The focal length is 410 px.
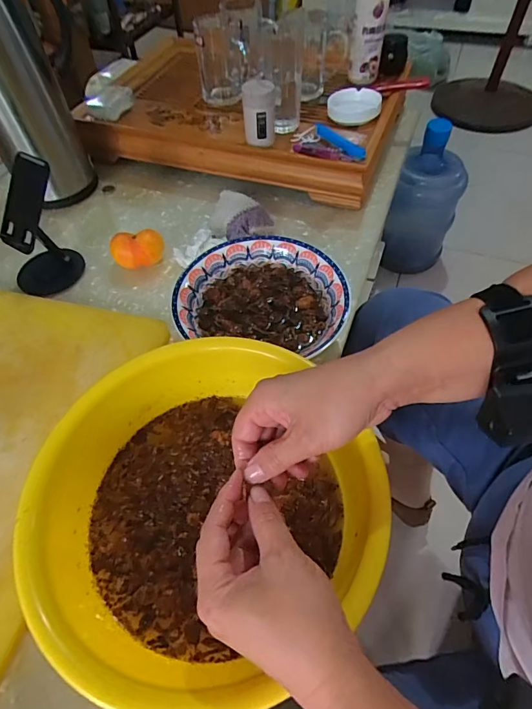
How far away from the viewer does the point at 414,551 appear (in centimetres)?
77.7

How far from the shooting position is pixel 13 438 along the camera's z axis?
44.4 cm

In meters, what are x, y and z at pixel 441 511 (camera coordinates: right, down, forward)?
(0.332, 0.298, 0.780)

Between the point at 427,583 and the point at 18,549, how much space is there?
0.711 m

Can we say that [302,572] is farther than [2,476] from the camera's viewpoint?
No

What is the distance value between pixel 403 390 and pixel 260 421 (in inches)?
3.86

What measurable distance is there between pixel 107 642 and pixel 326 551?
180 millimetres

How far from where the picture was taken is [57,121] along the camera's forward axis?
25.60 inches

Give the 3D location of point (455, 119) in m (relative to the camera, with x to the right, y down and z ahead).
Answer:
(0.764, -0.946, 1.659)

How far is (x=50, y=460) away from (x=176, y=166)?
22.46 inches

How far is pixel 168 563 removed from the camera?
0.351m

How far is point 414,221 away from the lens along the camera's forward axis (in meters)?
1.060

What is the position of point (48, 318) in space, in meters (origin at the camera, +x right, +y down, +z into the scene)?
(-0.284, -0.047, 0.536)

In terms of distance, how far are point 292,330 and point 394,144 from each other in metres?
0.508

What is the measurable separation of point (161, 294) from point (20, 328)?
18.2cm

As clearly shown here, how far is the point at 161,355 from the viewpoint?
39.0cm

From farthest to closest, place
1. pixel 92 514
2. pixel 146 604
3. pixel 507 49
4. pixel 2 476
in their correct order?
1. pixel 507 49
2. pixel 2 476
3. pixel 92 514
4. pixel 146 604

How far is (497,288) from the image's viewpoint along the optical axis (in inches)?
11.01

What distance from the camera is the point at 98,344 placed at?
1.674 ft

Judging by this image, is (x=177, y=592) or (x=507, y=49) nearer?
(x=177, y=592)

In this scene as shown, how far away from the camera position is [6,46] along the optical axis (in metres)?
0.561

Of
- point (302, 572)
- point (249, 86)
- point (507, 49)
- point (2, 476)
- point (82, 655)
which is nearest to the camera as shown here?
point (302, 572)

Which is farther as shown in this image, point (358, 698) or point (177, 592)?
point (177, 592)
